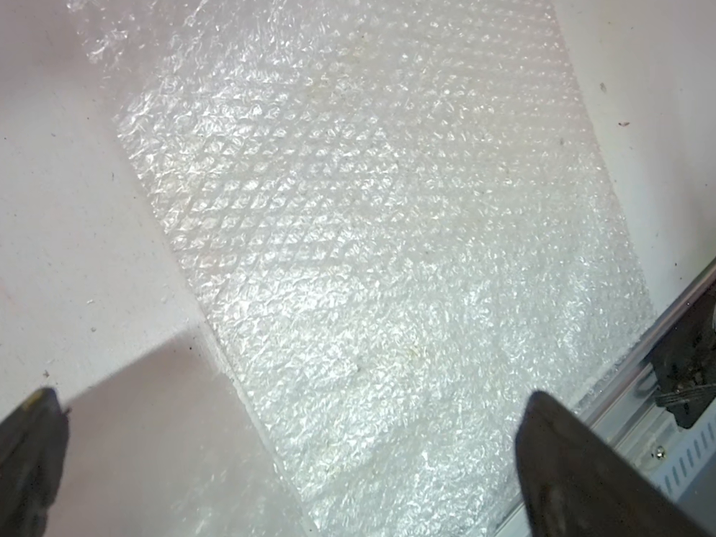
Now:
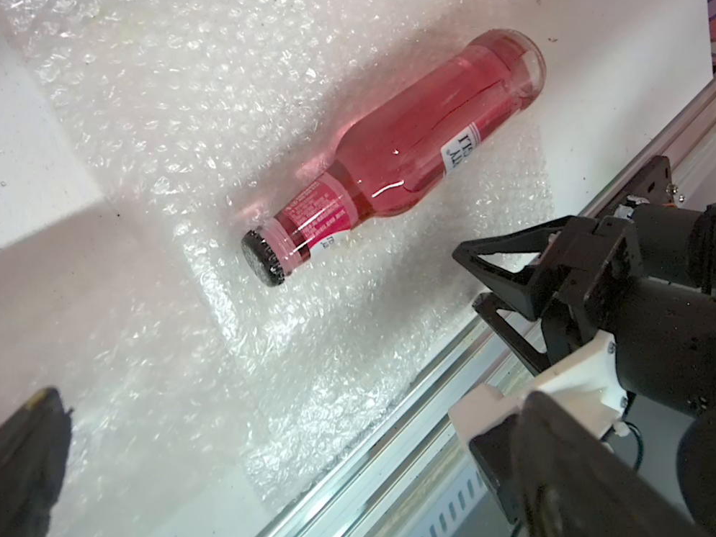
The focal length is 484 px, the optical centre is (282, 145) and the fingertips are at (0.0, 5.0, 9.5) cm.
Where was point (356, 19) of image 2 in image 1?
[433, 142]
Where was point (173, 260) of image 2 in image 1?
[237, 401]
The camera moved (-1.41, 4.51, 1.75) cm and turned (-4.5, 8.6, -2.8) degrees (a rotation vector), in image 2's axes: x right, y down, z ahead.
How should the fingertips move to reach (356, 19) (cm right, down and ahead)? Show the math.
Same point in image 1: (433, 142)
Lens distortion: small, but non-square pixels can throw off triangulation
Estimated depth ≈ 28.4 cm
Right of the camera ≈ 4.4 cm
Down from the camera ≈ -6.9 cm
Offset = (right, down, depth) − fingertips = (4.4, -6.9, 28.4) − (0.0, 5.0, 9.5) = (4.4, -11.9, 18.9) cm
Would the fingertips close on that exact spot? no
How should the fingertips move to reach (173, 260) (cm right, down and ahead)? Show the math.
Same point in image 1: (237, 401)
Lens distortion: small, but non-square pixels can throw off triangulation
Estimated depth ≈ 23.6 cm
Right of the camera ≈ -5.3 cm
Down from the camera ≈ 5.3 cm
Offset = (right, down, depth) − fingertips = (-5.3, 5.3, 23.6) − (0.0, 5.0, 9.5) = (-5.3, 0.3, 14.1) cm
Would the fingertips close on that exact spot? no
